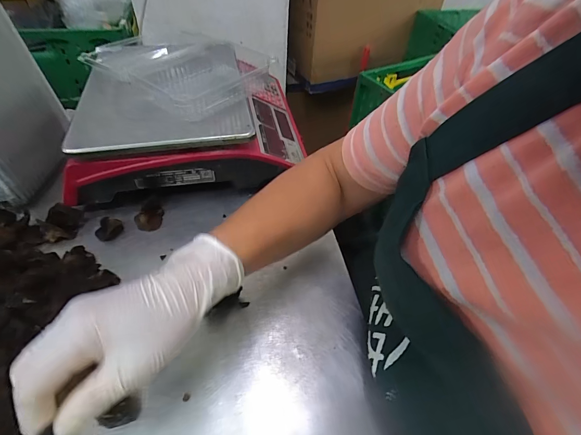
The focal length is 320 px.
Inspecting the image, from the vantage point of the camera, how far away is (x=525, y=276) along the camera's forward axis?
6.23 inches

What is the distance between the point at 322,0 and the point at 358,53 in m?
0.31

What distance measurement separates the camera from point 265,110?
20.60 inches

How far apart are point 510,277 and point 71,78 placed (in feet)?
4.36

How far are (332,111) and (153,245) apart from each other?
4.490 feet

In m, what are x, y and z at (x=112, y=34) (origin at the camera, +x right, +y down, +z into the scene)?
(-0.557, -0.572, 1.006)

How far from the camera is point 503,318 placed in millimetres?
165

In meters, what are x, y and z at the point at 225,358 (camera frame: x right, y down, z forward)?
(-0.065, 0.141, 0.321)

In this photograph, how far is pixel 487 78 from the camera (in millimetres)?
182

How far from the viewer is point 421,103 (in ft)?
0.77

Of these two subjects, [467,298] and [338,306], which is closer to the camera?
[467,298]

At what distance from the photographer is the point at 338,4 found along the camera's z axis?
1091 mm

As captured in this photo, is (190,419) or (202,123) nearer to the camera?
(190,419)

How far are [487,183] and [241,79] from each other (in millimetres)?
413

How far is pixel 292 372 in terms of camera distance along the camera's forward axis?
1.029 ft

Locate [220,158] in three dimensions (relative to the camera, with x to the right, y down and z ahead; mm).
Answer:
(-90, -75, 414)

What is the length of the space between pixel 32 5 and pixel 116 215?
3.482 feet

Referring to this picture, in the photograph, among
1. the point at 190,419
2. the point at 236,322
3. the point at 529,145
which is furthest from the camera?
the point at 236,322

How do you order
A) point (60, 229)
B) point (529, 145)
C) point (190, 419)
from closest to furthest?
point (529, 145) < point (190, 419) < point (60, 229)

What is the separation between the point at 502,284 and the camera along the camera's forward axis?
0.17 metres

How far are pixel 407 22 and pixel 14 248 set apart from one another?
1.45 meters

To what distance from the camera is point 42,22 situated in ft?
3.50

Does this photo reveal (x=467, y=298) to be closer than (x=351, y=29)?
Yes
